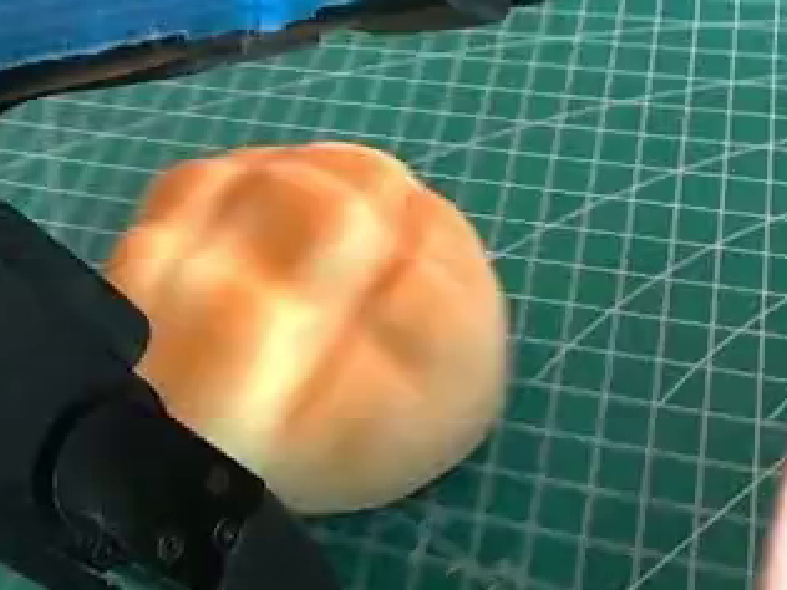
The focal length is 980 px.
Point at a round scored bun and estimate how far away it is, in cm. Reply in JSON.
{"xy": [312, 322], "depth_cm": 16.1}
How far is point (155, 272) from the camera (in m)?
0.170
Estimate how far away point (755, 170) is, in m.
0.219
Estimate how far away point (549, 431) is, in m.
0.190
